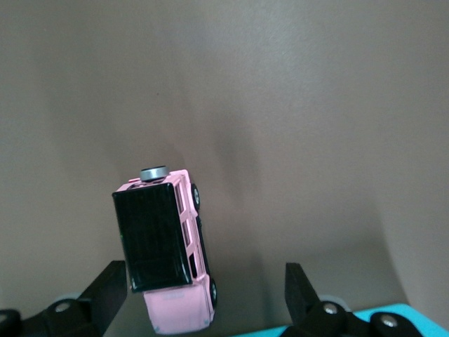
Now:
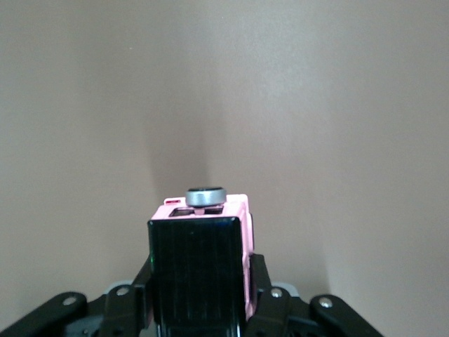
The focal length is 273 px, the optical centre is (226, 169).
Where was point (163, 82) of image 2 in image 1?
out of view
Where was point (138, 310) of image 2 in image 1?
on the gripper
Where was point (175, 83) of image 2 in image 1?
out of view
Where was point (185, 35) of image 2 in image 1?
out of view
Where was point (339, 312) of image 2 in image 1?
on the gripper
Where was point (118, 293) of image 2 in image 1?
on the gripper
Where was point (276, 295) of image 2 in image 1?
on the gripper
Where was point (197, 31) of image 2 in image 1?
out of view
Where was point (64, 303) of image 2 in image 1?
on the gripper
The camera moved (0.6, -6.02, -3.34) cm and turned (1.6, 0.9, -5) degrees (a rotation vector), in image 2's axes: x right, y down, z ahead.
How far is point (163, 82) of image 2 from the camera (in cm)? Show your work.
Match in image 1: out of view, so can't triangulate
Depth by eye ≈ 24.7 cm
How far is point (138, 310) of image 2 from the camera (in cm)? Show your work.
Match in image 1: it moves with the camera, so can't triangulate
Depth by eye ≈ 11.3 cm
